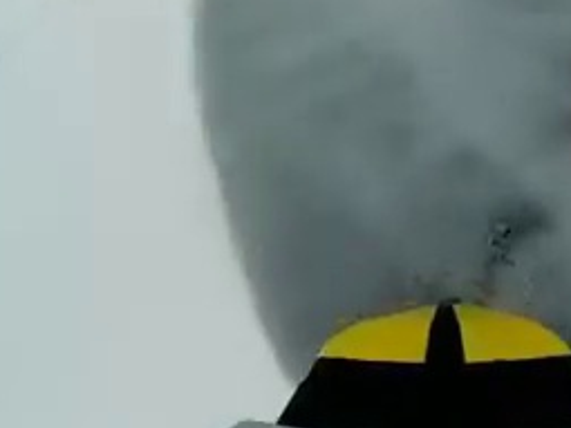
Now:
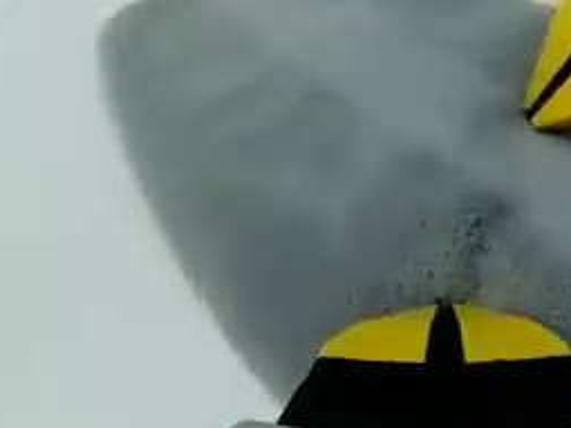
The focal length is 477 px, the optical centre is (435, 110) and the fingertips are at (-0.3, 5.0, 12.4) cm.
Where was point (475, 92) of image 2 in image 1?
[548, 99]
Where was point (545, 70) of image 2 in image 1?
out of view
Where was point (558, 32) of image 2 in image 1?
out of view
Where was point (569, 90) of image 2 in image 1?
out of view
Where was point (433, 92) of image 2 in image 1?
[507, 93]
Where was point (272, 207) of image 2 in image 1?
[329, 197]
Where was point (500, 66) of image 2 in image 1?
out of view
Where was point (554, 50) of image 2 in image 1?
out of view
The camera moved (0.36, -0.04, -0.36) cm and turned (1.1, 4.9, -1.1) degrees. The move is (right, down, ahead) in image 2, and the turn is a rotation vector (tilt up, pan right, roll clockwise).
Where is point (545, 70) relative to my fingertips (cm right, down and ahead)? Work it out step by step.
Match in image 1: out of view, so can't triangulate
Estimated depth: about 16.1 cm
Right of the camera = (x - centre x) * depth / focal length = (545 - 435) * 16.1 / 477 = 3.7 cm
Down from the camera = (y - centre y) * depth / focal length = (70 - 110) * 16.1 / 477 = -1.4 cm
Offset = (right, down, depth) - fingertips = (3.7, -1.4, 16.1) - (-0.3, 5.0, 12.4) = (4.0, -6.4, 3.7) cm
Between the fingers? no
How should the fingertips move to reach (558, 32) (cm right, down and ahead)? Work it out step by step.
Match in image 1: out of view, so can't triangulate
Estimated depth: about 15.8 cm
Right of the camera: about 4.2 cm
Down from the camera: about -2.7 cm
Offset = (right, down, depth) - fingertips = (4.2, -2.7, 15.8) - (-0.3, 5.0, 12.4) = (4.5, -7.7, 3.4) cm
Between the fingers? no
